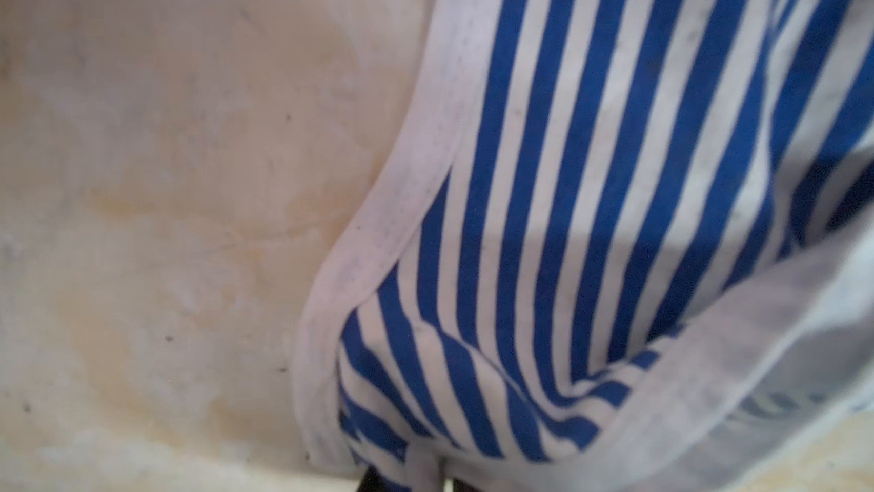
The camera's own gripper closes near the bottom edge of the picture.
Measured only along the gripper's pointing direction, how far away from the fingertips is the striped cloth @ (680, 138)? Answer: About 0.009 meters
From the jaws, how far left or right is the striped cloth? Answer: 0.051 meters right
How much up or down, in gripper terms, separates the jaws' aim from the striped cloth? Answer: 0.080 meters up
